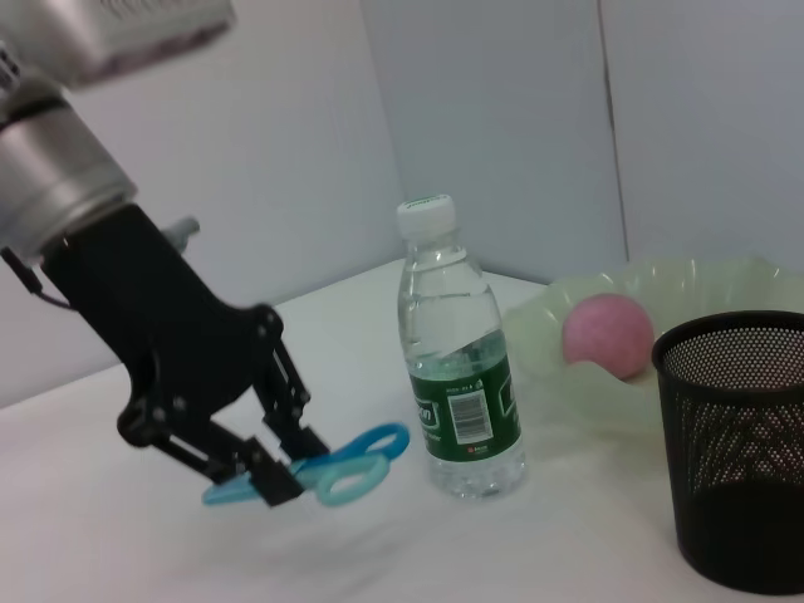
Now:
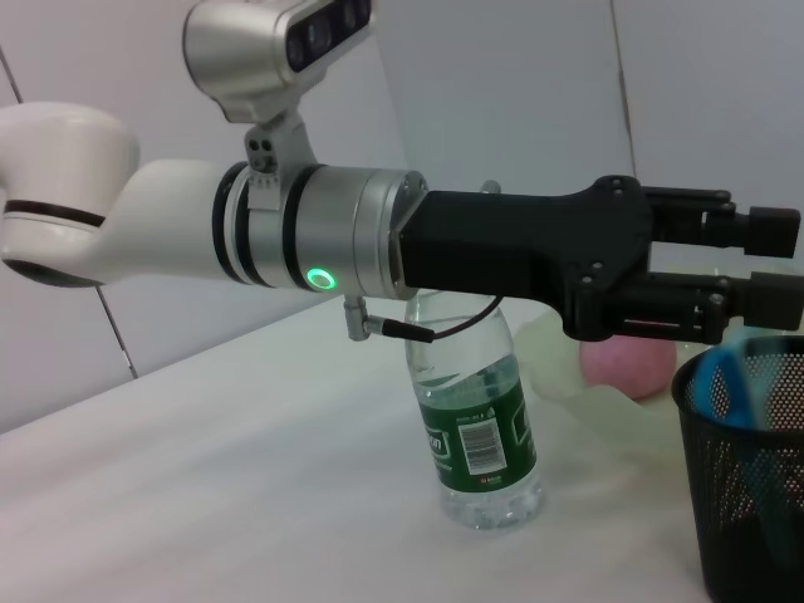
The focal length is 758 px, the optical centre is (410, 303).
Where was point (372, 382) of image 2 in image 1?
[359, 366]
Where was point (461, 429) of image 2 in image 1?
[451, 399]
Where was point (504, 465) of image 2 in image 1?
[490, 435]
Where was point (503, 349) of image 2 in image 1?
[491, 324]
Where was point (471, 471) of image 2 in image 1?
[459, 441]
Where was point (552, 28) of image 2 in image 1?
[541, 26]
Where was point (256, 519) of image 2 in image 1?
hidden
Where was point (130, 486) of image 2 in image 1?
[120, 461]
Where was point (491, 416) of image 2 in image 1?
[479, 387]
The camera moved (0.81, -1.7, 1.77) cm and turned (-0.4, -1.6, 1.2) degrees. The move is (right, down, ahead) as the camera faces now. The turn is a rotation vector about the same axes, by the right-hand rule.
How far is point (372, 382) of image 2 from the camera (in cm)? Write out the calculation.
Same point in image 1: (359, 366)
Lens distortion: small
With the camera's turn undone = (359, 366) rotated by (0.4, 1.6, -1.2) degrees = (382, 361)
Disparity in y = 361 - 382 = -21 px
Pixels from centre = 361 - 303 = 58 px
Depth = (focal length × move down - pixels from centre × move ahead) / disparity = (758 × (-1.7) - 58 × 1.77) / (-21) = (-1288.6 - 102.66) / (-21) = -1391.26 / (-21) = 66.3 cm
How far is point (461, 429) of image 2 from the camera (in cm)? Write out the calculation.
Same point in image 1: (451, 399)
Lens distortion: small
With the camera's turn undone = (451, 399) rotated by (0.4, 1.6, -1.2) degrees = (474, 393)
Disparity in y = 393 - 429 = -36 px
Pixels from centre = 393 - 303 = 90 px
Depth = (focal length × move down - pixels from centre × move ahead) / disparity = (758 × (-1.7) - 90 × 1.77) / (-36) = (-1288.6 - 159.3) / (-36) = -1447.9 / (-36) = 40.2 cm
